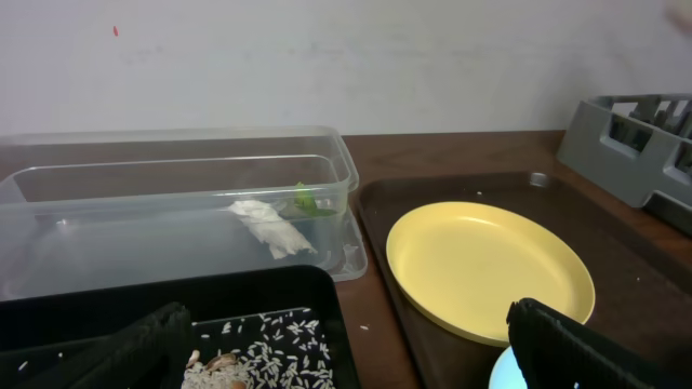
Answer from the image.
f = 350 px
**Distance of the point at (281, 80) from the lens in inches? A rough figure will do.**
22

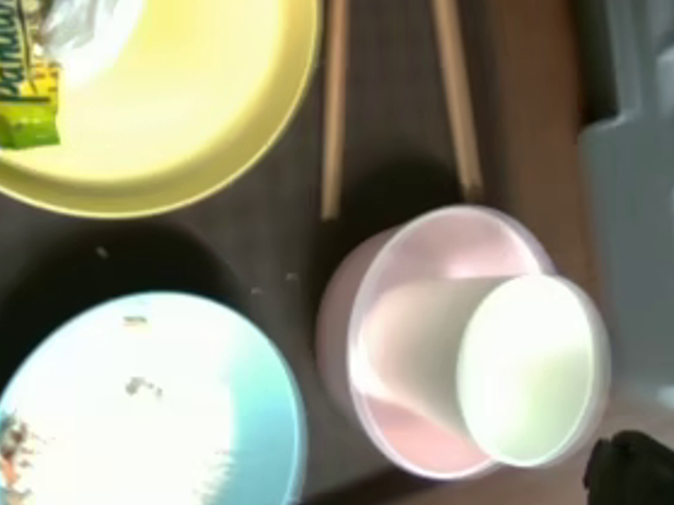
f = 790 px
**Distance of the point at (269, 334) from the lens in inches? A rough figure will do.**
14

